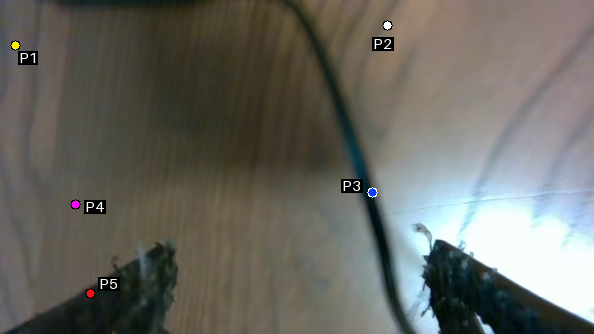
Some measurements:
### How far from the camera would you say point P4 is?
18.3 cm.

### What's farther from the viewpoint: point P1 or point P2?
Point P1.

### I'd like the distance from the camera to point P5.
6.9 cm.

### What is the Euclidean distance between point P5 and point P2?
14.5 cm.

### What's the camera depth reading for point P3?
15.0 cm.

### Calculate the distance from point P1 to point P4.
9.7 cm.

